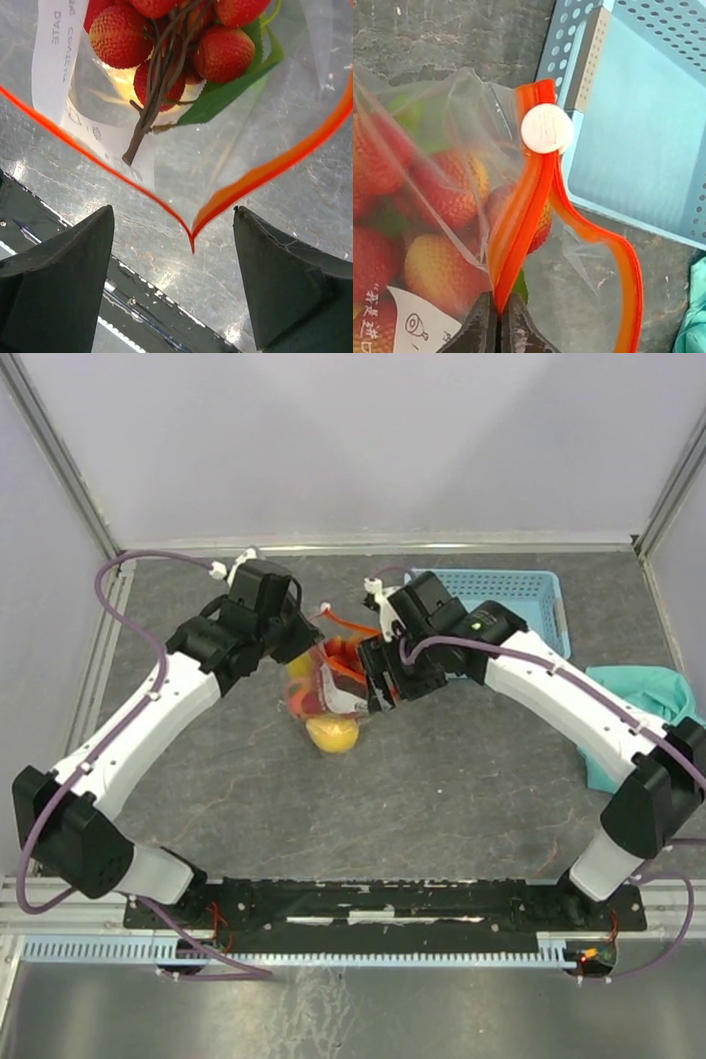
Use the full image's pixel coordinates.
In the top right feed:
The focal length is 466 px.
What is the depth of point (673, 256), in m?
0.58
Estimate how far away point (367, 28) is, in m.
0.33
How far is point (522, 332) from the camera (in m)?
0.11
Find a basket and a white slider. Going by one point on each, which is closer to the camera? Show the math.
Basket: at (677, 114), depth: about 54.2 cm
White slider: at (546, 131), depth: about 13.0 cm
Depths: 13.0 < 54.2
Closer to the camera: white slider
